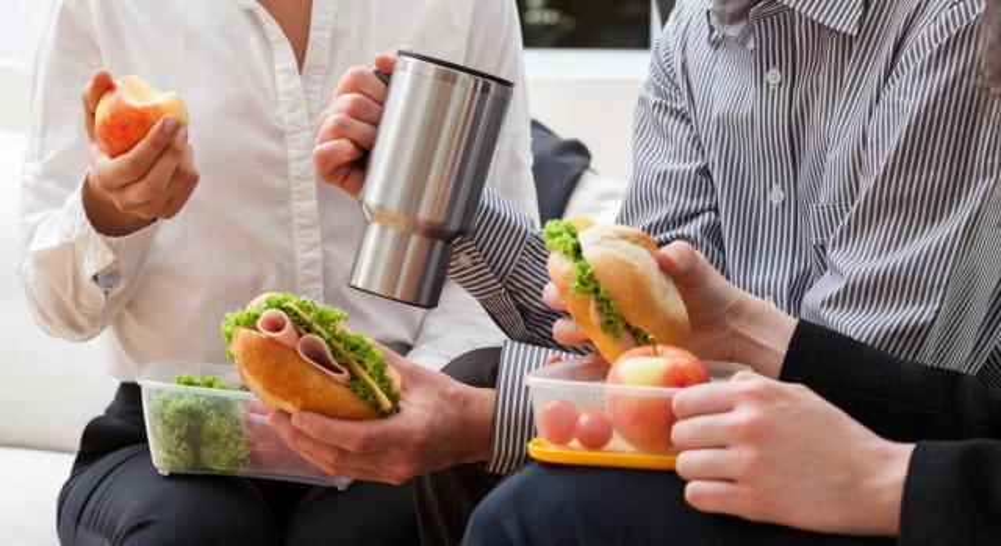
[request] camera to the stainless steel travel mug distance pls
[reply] Approx. 184 centimetres.
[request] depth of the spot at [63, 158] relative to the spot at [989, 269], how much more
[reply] Approx. 33 centimetres.
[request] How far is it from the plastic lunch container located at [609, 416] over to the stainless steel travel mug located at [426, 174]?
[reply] Approx. 27 centimetres.
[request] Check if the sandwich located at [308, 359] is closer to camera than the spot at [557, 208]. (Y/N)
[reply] Y.
